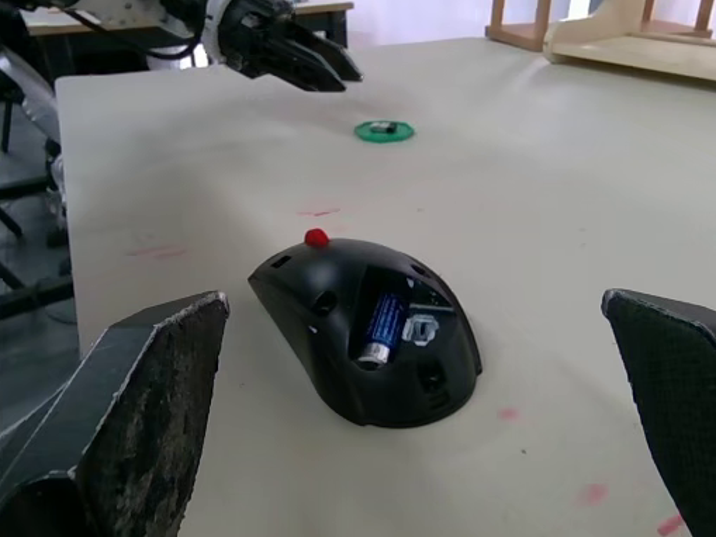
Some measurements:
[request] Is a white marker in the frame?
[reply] No
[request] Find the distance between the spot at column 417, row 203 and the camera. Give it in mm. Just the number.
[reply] 328
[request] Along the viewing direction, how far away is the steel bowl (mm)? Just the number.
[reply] Not in view
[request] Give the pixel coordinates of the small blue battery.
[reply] column 381, row 326
